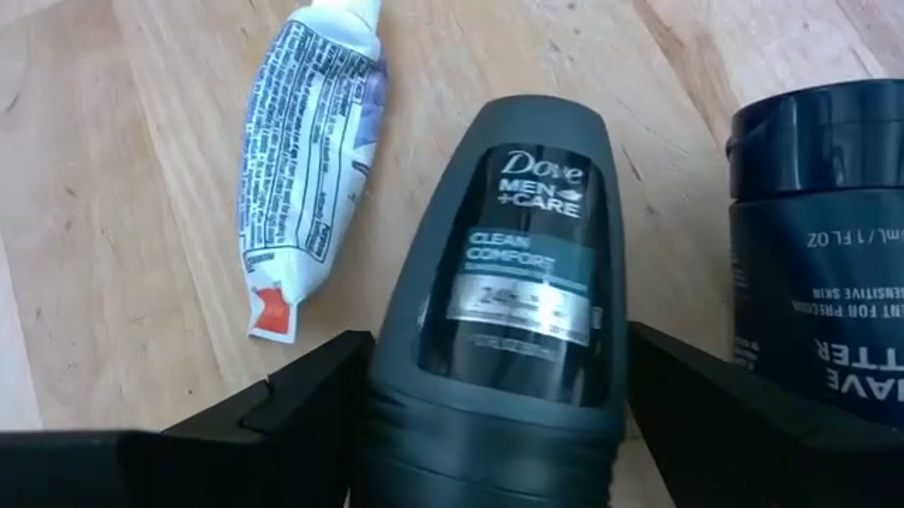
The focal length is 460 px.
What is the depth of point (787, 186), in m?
0.082
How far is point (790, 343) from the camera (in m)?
0.084
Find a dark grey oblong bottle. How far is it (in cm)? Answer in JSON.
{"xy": [495, 415], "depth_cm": 7.3}
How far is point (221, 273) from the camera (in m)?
0.121
